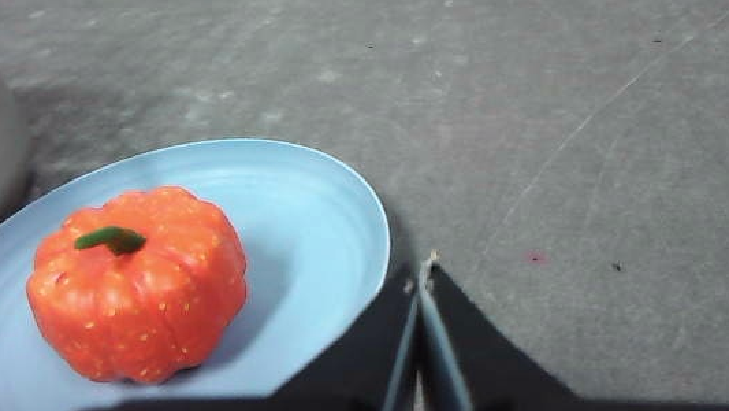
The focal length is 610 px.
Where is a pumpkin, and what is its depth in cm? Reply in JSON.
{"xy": [137, 288], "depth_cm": 22.3}
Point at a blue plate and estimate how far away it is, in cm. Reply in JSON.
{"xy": [309, 222], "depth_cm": 32.3}
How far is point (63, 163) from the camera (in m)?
0.395
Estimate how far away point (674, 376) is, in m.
0.238
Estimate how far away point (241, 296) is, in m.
0.259
